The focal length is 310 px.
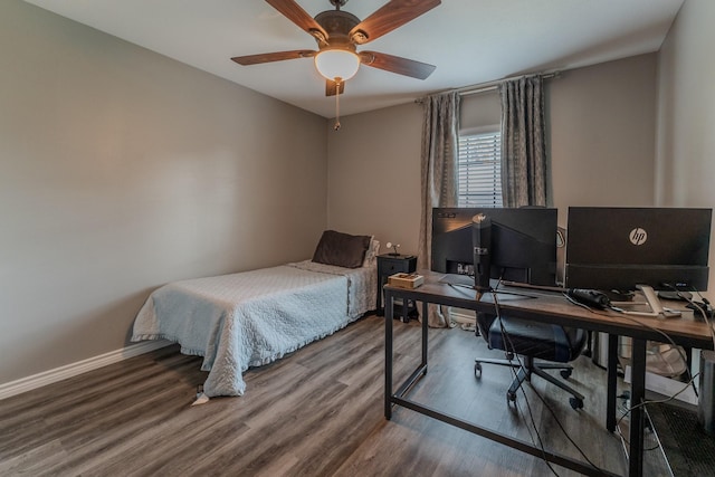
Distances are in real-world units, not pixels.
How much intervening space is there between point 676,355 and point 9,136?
4492 mm

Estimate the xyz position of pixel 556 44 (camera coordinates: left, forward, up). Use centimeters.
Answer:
(-162, 251, 158)

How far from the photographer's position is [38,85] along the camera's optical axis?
7.07ft

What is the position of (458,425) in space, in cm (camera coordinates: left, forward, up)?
(-54, 164, -99)

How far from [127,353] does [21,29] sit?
2489 mm

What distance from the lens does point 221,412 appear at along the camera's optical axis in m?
1.94

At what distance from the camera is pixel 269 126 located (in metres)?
3.75

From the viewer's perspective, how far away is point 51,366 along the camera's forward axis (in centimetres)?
228

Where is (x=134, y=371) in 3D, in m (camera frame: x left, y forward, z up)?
(1.77, 2.44, -1.05)

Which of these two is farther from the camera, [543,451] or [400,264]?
[400,264]

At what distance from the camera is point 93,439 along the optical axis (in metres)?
1.70

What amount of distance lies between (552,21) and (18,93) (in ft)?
12.3

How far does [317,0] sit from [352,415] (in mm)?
2642

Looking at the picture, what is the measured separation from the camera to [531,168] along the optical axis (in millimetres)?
3031

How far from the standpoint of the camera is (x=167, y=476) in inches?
57.7

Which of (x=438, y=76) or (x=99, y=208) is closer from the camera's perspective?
(x=99, y=208)

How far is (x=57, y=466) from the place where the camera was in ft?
5.00

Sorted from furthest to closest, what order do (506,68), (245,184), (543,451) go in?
1. (245,184)
2. (506,68)
3. (543,451)

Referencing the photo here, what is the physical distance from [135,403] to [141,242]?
1.31 metres

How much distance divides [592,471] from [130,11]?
380cm

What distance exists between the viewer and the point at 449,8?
2.07 m

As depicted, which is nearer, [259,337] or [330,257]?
[259,337]

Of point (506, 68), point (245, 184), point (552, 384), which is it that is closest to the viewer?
point (552, 384)
